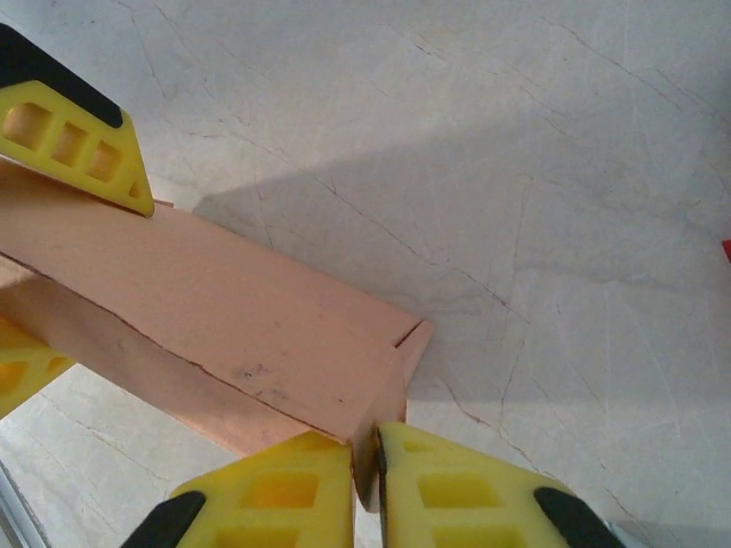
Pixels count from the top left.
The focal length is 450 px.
In this image, the depth of point x=24, y=273 is roughly 11.0 cm.
The camera depth at point x=393, y=190 is 21.6 cm.
In terms of distance to the camera, between point x=50, y=345 and point x=672, y=215 the larger belongs to point x=672, y=215.
Between point x=102, y=113 and point x=474, y=41, the lens is nearest to point x=102, y=113.
In this image, the depth of point x=247, y=238 is roughly 23.3 cm.
